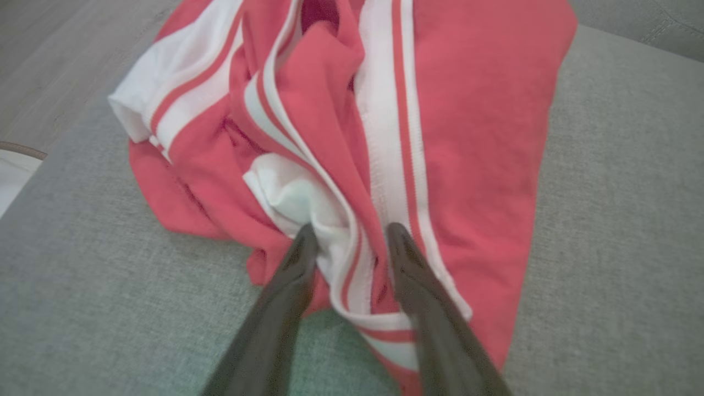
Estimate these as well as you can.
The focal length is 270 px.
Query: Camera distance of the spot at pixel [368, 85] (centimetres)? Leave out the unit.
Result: 10.2
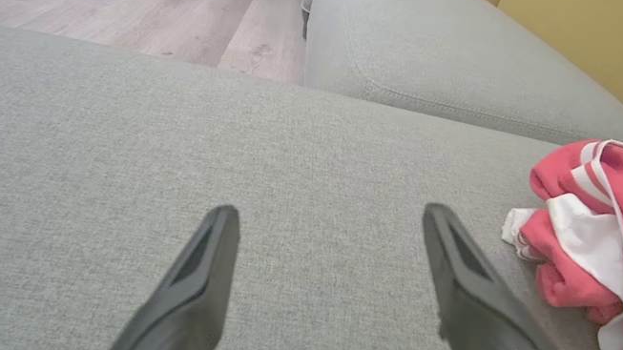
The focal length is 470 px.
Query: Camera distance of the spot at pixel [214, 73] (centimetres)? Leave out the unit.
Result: 45.0
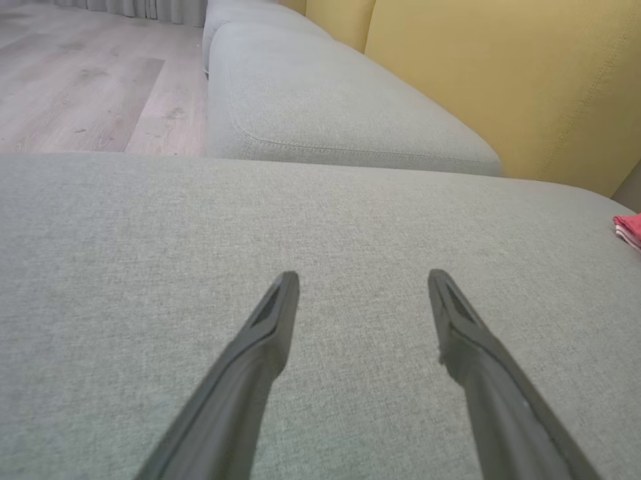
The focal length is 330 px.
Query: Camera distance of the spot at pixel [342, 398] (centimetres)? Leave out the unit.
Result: 14.8
